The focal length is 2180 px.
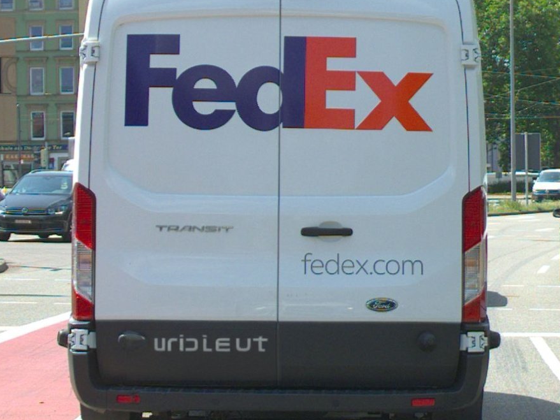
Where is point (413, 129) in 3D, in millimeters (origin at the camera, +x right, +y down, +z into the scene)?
(605, -362, 9867)

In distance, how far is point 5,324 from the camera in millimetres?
21936

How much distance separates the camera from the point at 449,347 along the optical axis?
32.1ft

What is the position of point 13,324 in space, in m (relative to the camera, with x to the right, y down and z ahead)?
(-2.64, 1.13, 21.76)

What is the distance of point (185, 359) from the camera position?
985 cm

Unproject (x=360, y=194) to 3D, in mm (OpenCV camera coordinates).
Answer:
(362, -68, 9848)

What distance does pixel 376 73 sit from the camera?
986 centimetres

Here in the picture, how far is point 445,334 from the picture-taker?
32.1 feet

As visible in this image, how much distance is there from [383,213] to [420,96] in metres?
0.55

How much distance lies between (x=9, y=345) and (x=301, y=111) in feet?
32.7

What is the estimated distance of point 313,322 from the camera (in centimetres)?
977

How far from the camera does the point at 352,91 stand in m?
9.88

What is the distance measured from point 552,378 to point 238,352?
695cm

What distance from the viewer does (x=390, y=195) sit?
9836 mm

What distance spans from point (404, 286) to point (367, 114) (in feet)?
2.59

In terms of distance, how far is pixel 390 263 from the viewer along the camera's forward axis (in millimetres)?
9790

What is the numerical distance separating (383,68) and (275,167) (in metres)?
0.66

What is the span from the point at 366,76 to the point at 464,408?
1551mm
